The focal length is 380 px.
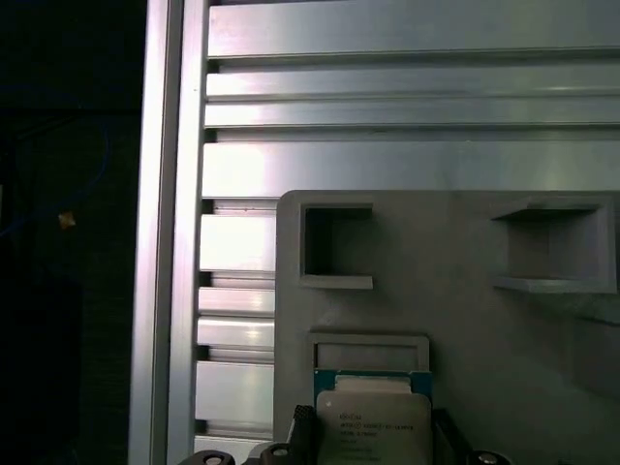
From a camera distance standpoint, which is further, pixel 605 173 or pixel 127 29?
pixel 127 29

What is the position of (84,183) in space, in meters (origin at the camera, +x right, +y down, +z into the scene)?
(-0.700, -0.166, 1.170)

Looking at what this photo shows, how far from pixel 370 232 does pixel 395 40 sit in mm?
103

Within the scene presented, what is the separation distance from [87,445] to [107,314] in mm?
394

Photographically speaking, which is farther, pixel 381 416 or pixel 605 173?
pixel 605 173

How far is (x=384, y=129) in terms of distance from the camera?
0.201 metres

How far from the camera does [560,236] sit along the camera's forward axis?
18.2 cm

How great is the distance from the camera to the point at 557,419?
0.612 feet

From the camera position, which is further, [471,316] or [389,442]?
[471,316]

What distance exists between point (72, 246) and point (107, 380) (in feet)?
1.377

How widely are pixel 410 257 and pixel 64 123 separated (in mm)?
1329

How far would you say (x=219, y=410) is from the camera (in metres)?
0.202

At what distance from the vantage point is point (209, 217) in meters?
0.203

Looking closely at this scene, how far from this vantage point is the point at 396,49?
200mm

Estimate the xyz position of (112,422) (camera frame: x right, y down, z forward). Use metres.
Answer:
(-0.602, 0.560, 1.145)

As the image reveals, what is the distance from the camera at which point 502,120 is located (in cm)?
19.9

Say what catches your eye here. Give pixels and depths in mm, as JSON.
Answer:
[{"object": "cpu", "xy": [372, 422], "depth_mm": 121}]

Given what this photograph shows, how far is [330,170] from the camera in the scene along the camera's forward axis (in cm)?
20.1
